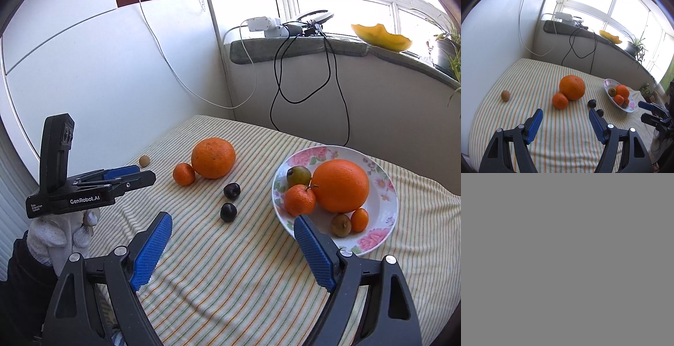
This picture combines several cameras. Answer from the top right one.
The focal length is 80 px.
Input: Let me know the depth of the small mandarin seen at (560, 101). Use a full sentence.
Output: The distance between the lens and the small mandarin seen at (560, 101) is 176 mm.
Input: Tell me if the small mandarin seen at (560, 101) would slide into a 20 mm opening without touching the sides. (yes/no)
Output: No
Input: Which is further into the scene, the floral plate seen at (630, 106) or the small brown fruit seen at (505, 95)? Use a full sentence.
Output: Measured from the camera, the farther of the floral plate seen at (630, 106) and the small brown fruit seen at (505, 95) is the floral plate.
